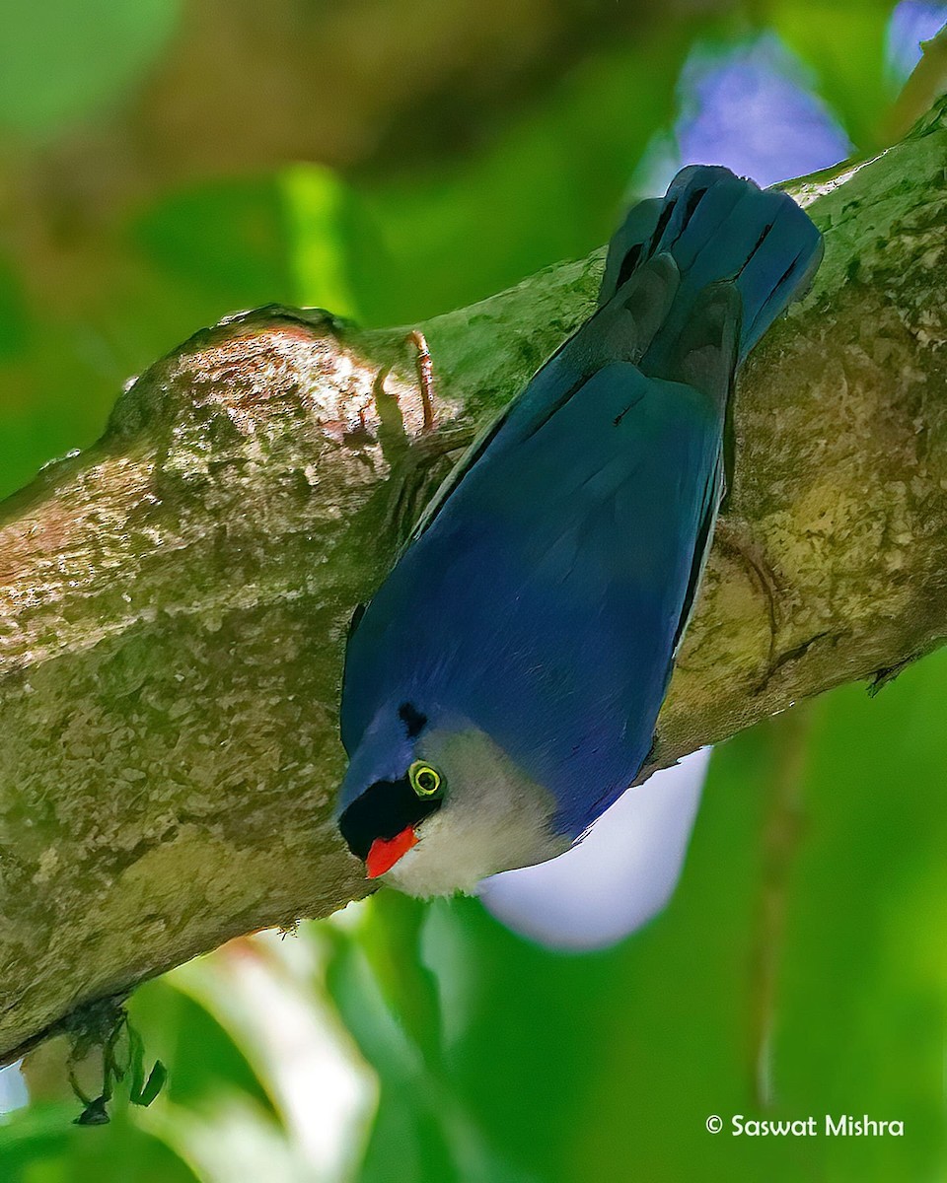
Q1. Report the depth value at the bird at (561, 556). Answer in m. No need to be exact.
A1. 0.26 m

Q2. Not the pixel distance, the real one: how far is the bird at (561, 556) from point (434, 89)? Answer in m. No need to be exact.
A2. 0.15 m

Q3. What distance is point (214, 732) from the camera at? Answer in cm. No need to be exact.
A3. 26 cm

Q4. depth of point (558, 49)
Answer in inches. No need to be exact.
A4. 14 in

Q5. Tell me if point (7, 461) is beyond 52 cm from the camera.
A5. No

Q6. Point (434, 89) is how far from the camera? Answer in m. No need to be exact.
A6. 0.37 m

